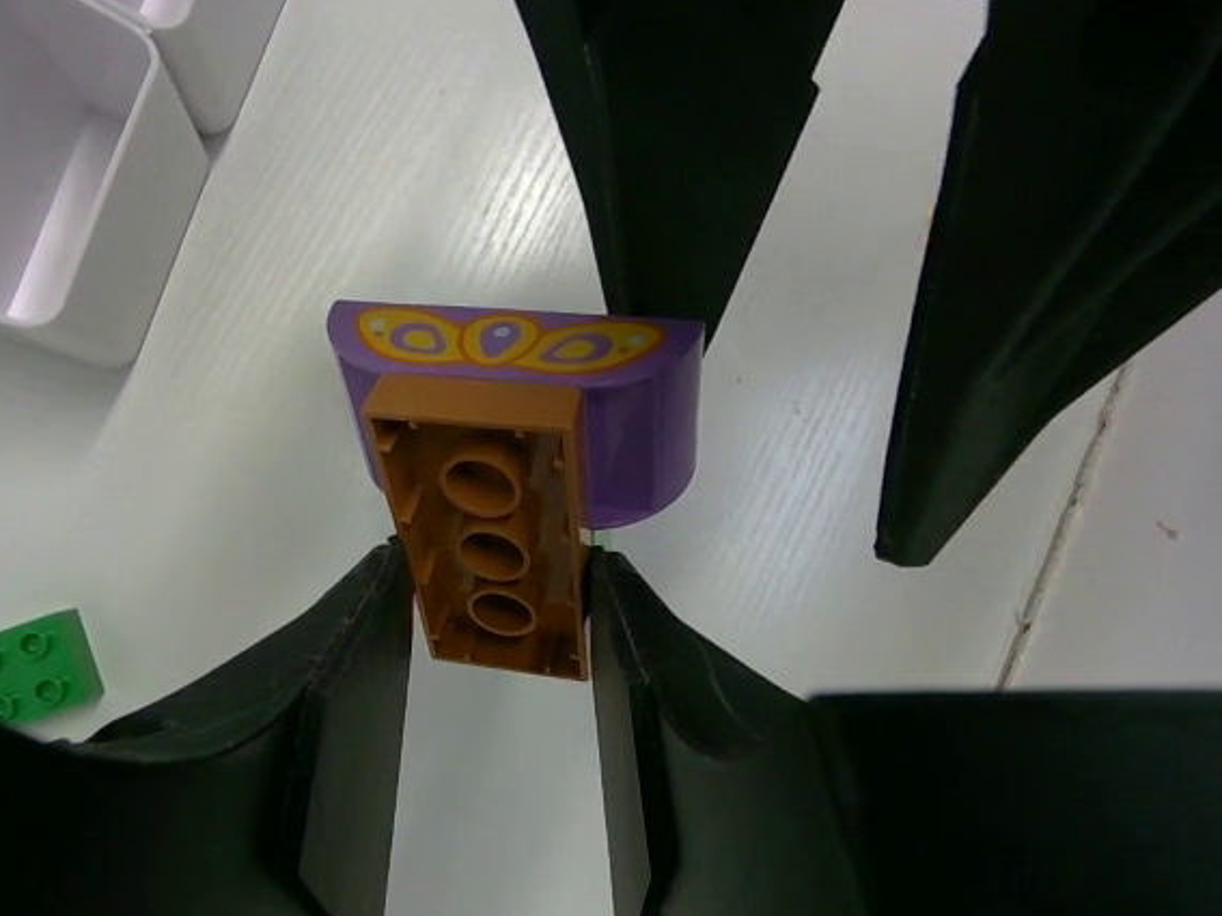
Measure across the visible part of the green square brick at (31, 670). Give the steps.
Physical size ≈ 3.0 cm
Endpoints: (17, 628), (46, 715)
Size in pixels = √((46 - 17)² + (715 - 628)²) = 92 px
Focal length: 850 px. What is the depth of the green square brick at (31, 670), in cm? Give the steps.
Depth = focal length × physical size / size in pixels = 850 × 3.0 / 92 = 27.7 cm
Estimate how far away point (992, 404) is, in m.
0.101
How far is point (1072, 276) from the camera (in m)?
0.092
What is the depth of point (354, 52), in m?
0.325
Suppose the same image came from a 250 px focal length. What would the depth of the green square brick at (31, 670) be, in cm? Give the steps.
Depth = focal length × physical size / size in pixels = 250 × 3.0 / 92 = 8.2 cm
